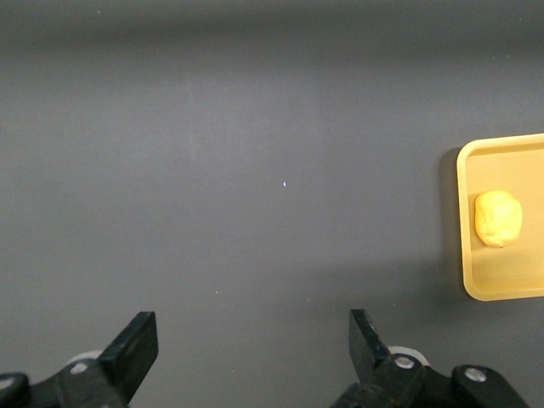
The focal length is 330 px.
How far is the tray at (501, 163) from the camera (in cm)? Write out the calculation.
True span ~ 26.3 cm
Edges: (500, 138), (500, 299)
Span in pixels = 299 - 138 = 161 px
Depth = focal length * true span / span in pixels = 330 * 26.3 / 161 = 53.9 cm
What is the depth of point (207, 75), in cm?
55.0
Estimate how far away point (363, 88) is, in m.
0.548
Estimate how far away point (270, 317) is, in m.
0.574
